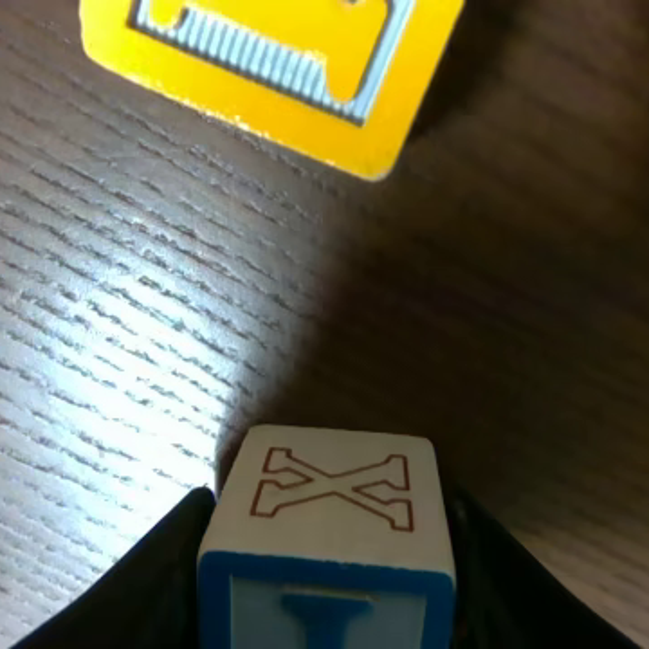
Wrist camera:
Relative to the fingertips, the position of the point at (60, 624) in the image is lower.
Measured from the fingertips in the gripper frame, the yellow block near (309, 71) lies 0.000 meters to the left, 0.070 meters up and 0.017 meters back.
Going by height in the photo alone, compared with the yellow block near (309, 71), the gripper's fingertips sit lower.
